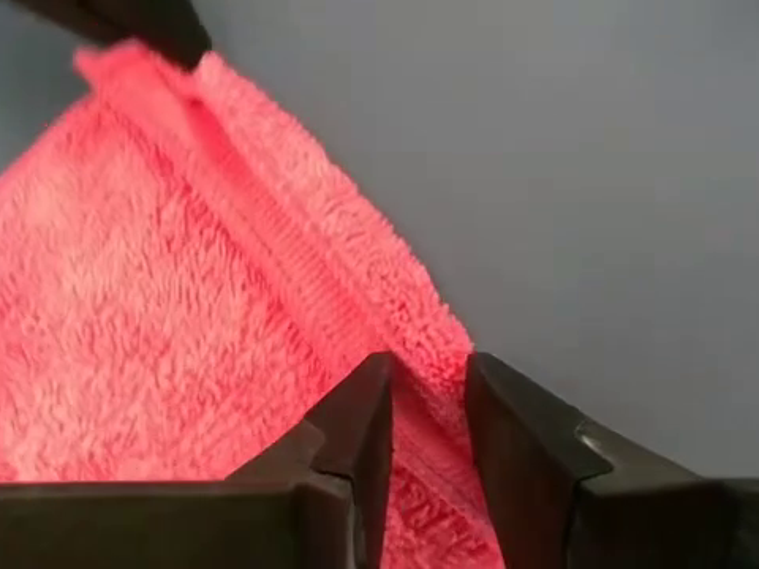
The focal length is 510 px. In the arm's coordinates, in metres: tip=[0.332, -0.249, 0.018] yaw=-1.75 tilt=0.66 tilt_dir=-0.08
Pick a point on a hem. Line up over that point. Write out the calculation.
Hem: pixel (343, 301)
Spot straight below the gripper: (428, 381)
Offset right in the picture ≈ -0.020 m
Offset up in the picture ≈ 0.020 m
Picture right, in the arm's axes = (cos(yaw), sin(yaw)) = (cos(-1.75), sin(-1.75)) = (-0.178, -0.984)
Picture up, in the arm's axes = (-sin(yaw), cos(yaw)) = (0.984, -0.178)
Move = offset right · picture right + offset up · picture up = -0.020 · (-0.178, -0.984) + 0.020 · (0.984, -0.178) = (0.023, 0.016) m
New position = tip + move = (0.332, -0.249) + (0.023, 0.016) = (0.355, -0.233) m
Distance to move = √(0.023² + 0.016²) = 0.028 m
Lined up already (within 0.02 m)? 0.028 ≥ 0.02, so no
